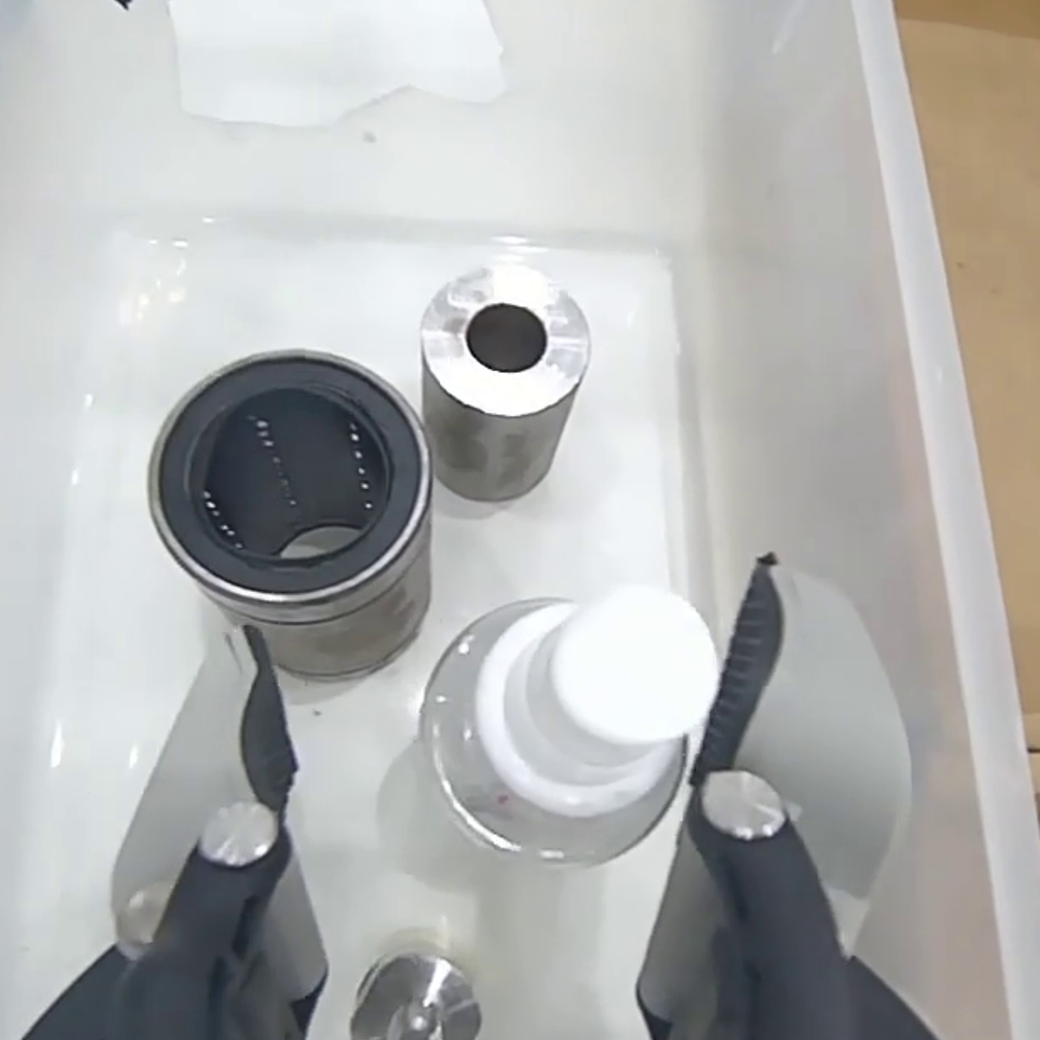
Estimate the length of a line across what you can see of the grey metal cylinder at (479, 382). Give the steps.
Real span ≈ 3.5 cm
Edge pixels: (422, 382), (580, 382)
Span in the image = 580 - 422 = 158 px
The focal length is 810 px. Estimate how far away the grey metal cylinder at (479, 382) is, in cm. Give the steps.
Depth = focal length · real span / span in the image = 810 · 3.5 / 158 = 17.9 cm
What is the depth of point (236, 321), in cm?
22.8
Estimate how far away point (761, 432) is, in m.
0.197
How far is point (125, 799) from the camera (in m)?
0.193
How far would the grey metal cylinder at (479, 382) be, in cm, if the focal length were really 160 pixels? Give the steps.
Depth = focal length · real span / span in the image = 160 · 3.5 / 158 = 3.5 cm
